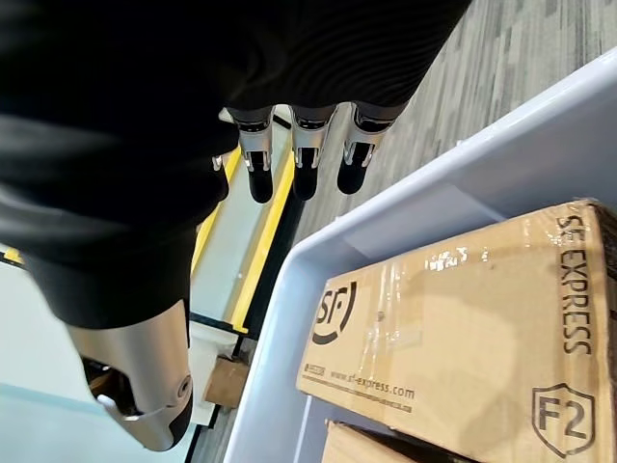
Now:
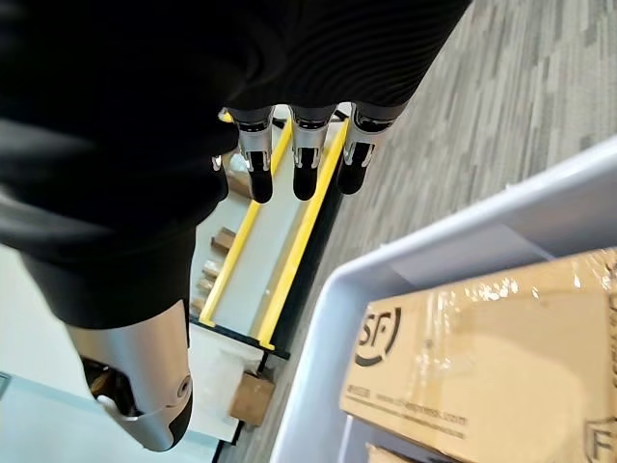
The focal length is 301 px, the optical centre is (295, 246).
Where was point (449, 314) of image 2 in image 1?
[401, 285]
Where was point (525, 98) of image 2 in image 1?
[488, 71]
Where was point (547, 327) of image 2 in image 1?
[495, 291]
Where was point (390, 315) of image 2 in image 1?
[346, 291]
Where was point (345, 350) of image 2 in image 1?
[304, 330]
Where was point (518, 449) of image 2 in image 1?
[465, 422]
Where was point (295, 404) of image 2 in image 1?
[253, 387]
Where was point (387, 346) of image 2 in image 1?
[342, 322]
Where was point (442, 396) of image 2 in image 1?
[391, 370]
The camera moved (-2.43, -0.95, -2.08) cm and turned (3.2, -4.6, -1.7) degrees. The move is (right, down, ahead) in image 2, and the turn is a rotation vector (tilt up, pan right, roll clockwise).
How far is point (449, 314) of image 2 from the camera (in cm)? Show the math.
Same point in image 1: (401, 285)
Lens distortion: small
With the camera's turn undone = (401, 285) rotated by (-3.2, 4.6, 1.7) degrees = (429, 307)
Shift in x = 429 - 449 = -20 px
Pixels from centre = 429 - 295 = 134 px
Depth = (focal length * move right - pixels from centre * move ahead) / shift = (301 * (-2.43) - 134 * (-2.08)) / (-20) = (-731.43 - (-278.72)) / (-20) = -452.71 / (-20) = 22.6 cm
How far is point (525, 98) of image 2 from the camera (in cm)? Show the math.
Same point in image 1: (488, 71)
Lens distortion: small
With the camera's turn undone = (488, 71) rotated by (-3.2, 4.6, 1.7) degrees = (522, 90)
Shift in y = 90 - 98 = -8 px, too small to triangulate
Depth by eye ≈ 73.8 cm
